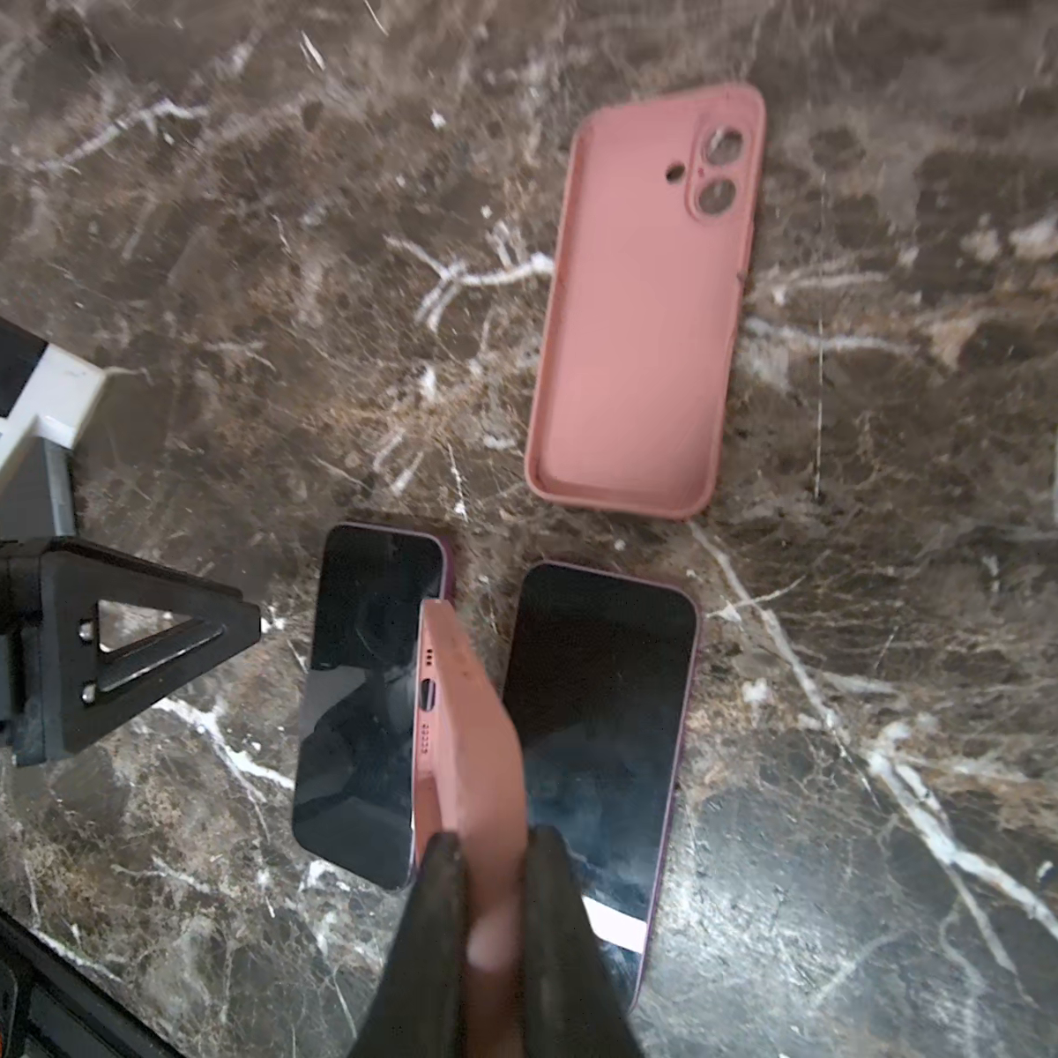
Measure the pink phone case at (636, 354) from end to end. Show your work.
True span ~ 15.6 cm
Edges: (614, 510), (675, 95)
Span in the image = sqrt((675 - 614)**2 + (510 - 95)**2) = 419 px
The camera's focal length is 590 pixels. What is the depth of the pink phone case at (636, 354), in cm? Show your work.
Distance from the camera = focal length * true span / span in the image = 590 * 15.6 / 419 = 22.0 cm
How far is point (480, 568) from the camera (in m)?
0.259
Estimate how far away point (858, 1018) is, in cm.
18.8
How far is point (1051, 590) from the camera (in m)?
0.176
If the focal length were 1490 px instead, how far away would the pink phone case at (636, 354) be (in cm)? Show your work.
Distance from the camera = focal length * true span / span in the image = 1490 * 15.6 / 419 = 55.5 cm
